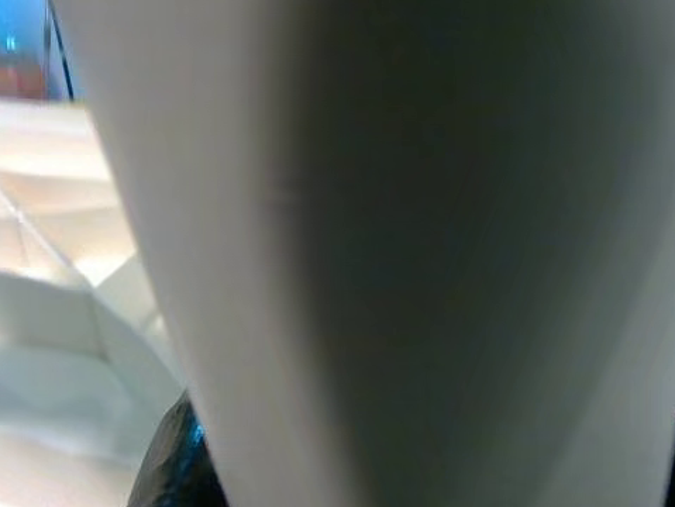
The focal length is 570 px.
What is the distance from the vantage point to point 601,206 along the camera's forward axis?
0.047 m

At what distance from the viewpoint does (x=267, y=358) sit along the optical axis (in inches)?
2.06

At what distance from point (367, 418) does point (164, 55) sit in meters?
0.035

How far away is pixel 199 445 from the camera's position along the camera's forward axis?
0.067 meters

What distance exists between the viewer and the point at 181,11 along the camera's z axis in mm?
42

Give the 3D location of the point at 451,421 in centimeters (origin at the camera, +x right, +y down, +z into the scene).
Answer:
(1.0, 1.5, 5.1)

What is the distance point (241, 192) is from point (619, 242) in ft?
0.109

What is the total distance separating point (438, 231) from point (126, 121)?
2.9cm

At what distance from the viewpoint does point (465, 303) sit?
47 mm

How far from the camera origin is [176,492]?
0.063m

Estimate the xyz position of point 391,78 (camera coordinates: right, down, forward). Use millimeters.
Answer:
(4, -12, 40)

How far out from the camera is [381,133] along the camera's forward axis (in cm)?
4.1

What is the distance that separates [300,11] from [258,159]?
0.038 feet

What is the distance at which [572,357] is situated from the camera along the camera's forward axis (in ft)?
0.170

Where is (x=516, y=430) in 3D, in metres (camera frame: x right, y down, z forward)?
(0.016, 0.016, 0.053)

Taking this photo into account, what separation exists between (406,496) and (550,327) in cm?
2.1

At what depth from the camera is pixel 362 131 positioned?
4.1 cm
